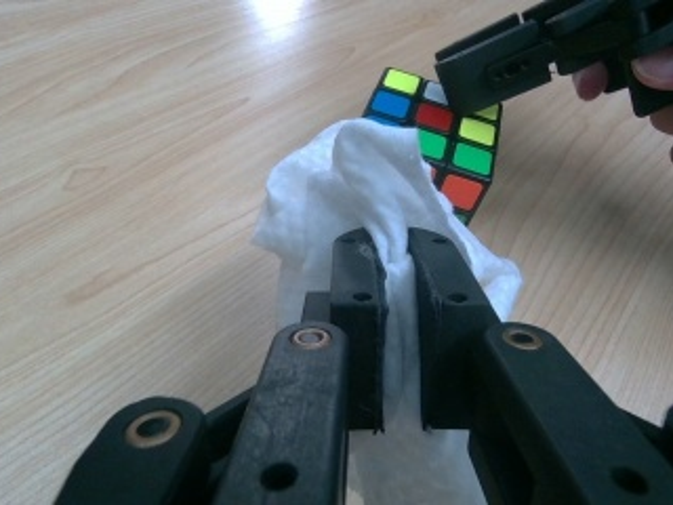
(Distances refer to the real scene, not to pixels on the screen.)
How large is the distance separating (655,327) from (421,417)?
0.181 m

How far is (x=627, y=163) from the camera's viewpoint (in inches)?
11.14

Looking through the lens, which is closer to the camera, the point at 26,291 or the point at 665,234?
the point at 26,291

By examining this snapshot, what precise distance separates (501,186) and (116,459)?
240 mm

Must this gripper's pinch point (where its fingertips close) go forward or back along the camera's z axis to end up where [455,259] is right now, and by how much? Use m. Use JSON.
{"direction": "back", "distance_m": 0.022}

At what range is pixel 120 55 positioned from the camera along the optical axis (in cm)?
27.8

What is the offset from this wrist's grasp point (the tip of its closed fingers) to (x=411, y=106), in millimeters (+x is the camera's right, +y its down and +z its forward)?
(19, -68, 77)

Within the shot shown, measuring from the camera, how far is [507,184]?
10.03 inches

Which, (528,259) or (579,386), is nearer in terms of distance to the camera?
(579,386)

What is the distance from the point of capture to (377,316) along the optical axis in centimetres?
7.8

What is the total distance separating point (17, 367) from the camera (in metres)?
0.160

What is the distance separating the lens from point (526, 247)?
227 millimetres

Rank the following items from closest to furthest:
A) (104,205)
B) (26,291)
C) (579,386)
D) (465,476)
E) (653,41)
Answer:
(579,386) < (465,476) < (653,41) < (26,291) < (104,205)

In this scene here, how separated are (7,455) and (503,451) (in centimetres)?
15.3

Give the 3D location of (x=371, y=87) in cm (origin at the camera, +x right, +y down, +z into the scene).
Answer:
(2.3, -10.7, 29.4)

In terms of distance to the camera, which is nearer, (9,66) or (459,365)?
(459,365)

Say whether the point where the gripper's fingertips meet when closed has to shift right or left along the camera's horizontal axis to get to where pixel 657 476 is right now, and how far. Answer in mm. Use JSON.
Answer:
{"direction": "right", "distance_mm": 20}

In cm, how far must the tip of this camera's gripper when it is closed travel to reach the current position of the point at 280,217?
3.1

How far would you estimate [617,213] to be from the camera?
252mm

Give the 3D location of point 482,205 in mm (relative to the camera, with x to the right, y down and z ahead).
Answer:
(78, -25, 241)

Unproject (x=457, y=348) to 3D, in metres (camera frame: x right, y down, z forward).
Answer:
(0.020, 0.016, 0.076)

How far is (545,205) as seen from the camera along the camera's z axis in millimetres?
248

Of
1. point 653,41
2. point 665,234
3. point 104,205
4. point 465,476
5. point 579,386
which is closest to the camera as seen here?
point 579,386

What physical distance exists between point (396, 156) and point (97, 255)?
0.147m

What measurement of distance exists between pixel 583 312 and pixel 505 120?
0.464 feet

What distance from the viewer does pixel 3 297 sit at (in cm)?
17.5

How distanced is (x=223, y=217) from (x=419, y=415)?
5.95 inches
